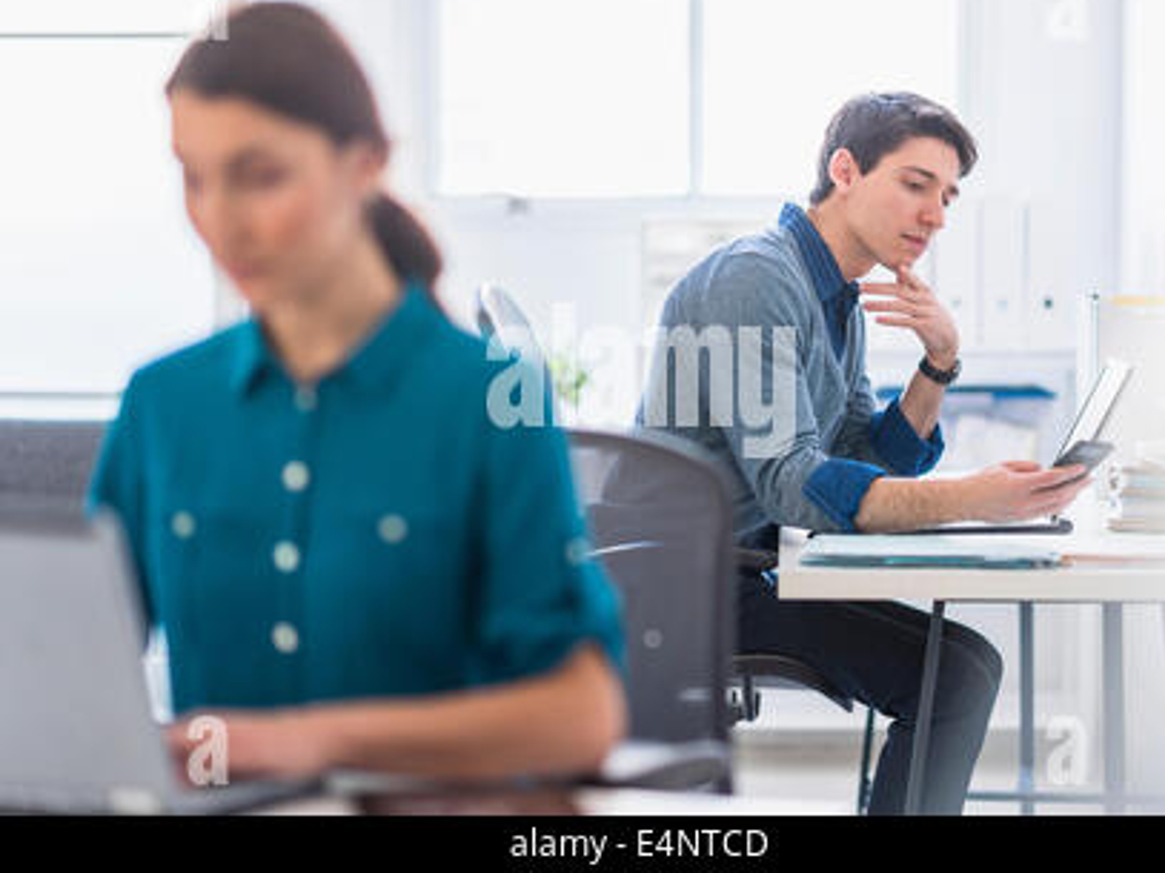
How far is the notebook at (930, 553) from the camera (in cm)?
336.3
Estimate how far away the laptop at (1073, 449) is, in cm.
383.1
